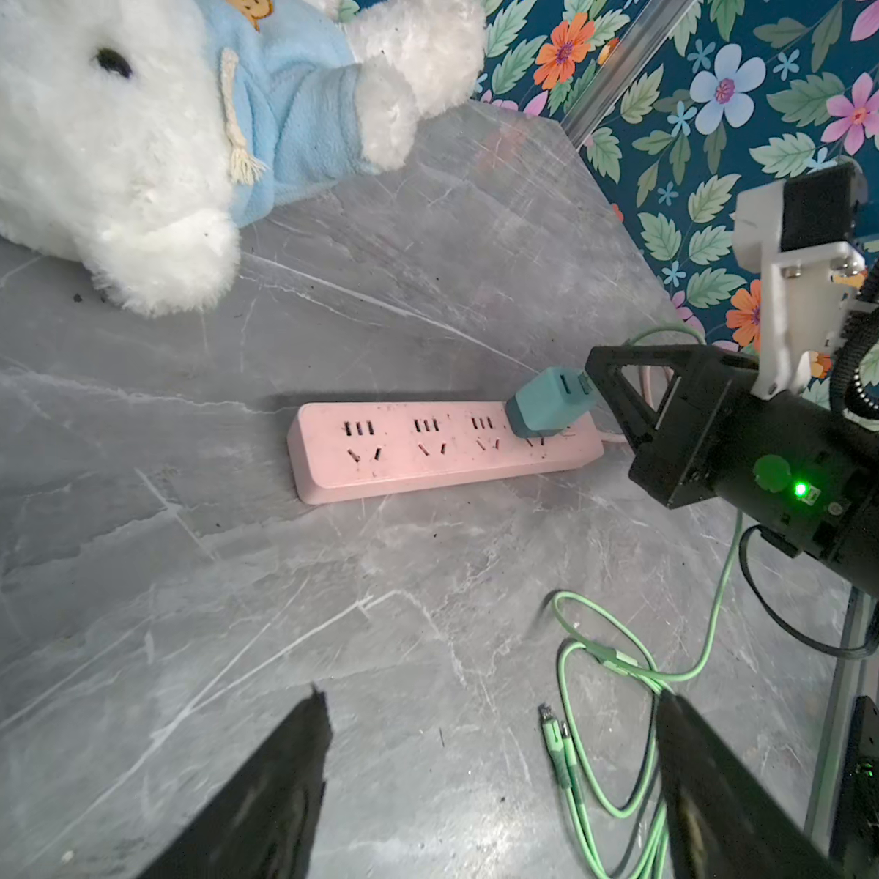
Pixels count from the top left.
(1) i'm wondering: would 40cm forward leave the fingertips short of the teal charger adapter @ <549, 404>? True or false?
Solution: False.
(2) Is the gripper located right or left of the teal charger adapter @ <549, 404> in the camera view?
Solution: Left.
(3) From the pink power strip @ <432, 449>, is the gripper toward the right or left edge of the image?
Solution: Right.
